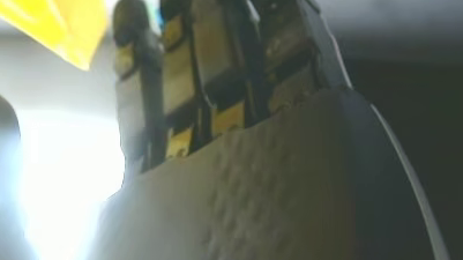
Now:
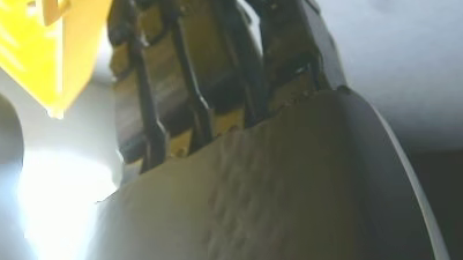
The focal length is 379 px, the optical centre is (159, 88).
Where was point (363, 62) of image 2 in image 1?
out of view
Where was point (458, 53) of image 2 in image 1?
out of view
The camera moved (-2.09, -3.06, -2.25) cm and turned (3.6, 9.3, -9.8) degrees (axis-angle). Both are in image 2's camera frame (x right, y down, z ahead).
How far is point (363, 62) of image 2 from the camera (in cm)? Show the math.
Match in image 1: out of view, so can't triangulate
Depth by eye ≈ 28.2 cm
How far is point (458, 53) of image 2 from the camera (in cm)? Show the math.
Match in image 1: out of view, so can't triangulate
Depth by eye ≈ 24.3 cm
